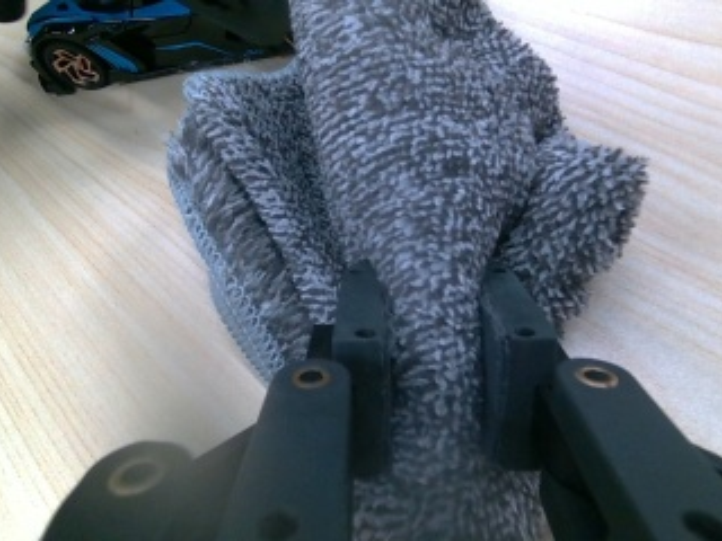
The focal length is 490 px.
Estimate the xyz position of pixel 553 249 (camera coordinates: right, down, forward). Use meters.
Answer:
(0.037, -0.004, 0.093)

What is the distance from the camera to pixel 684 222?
11.5cm

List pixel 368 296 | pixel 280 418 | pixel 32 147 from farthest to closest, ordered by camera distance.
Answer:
pixel 32 147 → pixel 368 296 → pixel 280 418

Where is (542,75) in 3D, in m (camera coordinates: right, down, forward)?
(0.041, -0.044, 0.108)

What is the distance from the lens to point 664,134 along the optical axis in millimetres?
128

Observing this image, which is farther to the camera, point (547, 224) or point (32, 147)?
point (32, 147)

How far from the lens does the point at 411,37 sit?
9.6 cm

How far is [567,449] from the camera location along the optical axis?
0.062m

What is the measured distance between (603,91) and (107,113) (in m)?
0.177

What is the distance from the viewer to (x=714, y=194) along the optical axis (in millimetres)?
116

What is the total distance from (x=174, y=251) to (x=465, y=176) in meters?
0.098

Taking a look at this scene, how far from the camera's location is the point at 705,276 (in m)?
0.108

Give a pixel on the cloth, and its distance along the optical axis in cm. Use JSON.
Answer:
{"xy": [423, 145], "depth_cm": 9.0}

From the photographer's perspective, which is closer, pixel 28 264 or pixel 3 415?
pixel 3 415

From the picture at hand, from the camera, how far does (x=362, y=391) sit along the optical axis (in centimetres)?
7.2

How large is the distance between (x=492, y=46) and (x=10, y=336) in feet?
0.514

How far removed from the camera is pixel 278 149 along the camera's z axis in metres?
0.112

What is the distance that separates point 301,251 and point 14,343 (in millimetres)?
106
